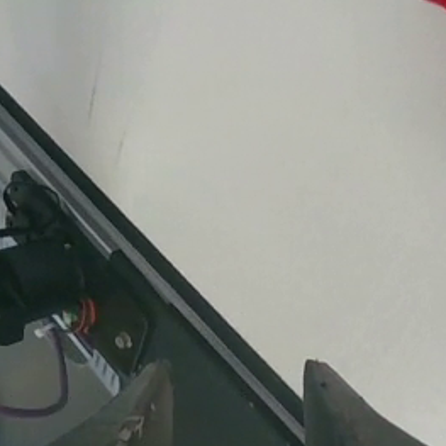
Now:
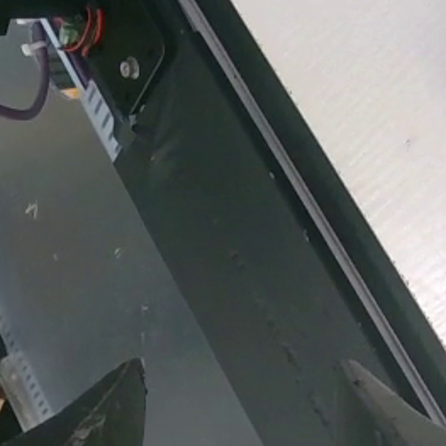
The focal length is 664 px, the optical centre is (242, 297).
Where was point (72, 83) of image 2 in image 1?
[82, 357]
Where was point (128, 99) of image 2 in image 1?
[126, 362]
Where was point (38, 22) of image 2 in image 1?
[45, 316]
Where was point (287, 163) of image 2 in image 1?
[261, 393]
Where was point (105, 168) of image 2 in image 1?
hidden
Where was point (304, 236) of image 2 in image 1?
out of view
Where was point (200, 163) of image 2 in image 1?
[195, 403]
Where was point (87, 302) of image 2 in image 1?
out of view
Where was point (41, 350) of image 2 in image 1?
out of view
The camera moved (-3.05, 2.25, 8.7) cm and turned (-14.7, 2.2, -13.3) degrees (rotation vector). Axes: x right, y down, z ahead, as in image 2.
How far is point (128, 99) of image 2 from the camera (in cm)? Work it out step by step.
In image 1: (126, 362)
Lens distortion: small
Without the rotation = (126, 362) rotated by (14.7, -2.2, 13.3) degrees = (106, 160)
Disparity in y = 160 − 99 = 61 px
Pixels from centre = 160 − 297 = -137 px
Depth = (focal length × move down − pixels from centre × move ahead) / disparity = (664 × 2.25 − (-137) × 8.7) / 61 = (1494 − (-1191.9)) / 61 = 2685.9 / 61 = 44.0 cm
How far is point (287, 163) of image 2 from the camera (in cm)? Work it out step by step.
In image 1: (261, 393)
Lens distortion: small
Without the rotation = (261, 393) rotated by (14.7, -2.2, 13.3) degrees = (233, 222)
Disparity in y = 222 − 163 = 59 px
Pixels from centre = 222 − 297 = -75 px
Depth = (focal length × move down − pixels from centre × move ahead) / disparity = (664 × 2.25 − (-75) × 8.7) / 59 = (1494 − (-652.5)) / 59 = 2146.5 / 59 = 36.4 cm
